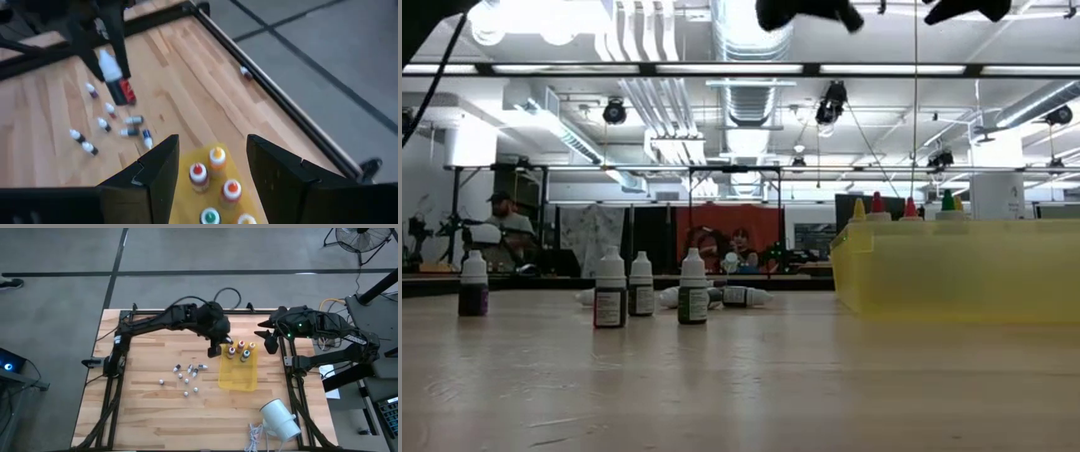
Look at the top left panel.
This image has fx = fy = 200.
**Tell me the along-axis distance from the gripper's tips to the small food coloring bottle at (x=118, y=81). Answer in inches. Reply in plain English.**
The approach-axis offset between the TCP and the small food coloring bottle at (x=118, y=81) is 3 in.

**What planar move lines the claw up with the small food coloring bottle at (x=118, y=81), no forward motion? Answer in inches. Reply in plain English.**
The planar move that aligns the end effector with the small food coloring bottle at (x=118, y=81) is 3 in left and 1 in up.

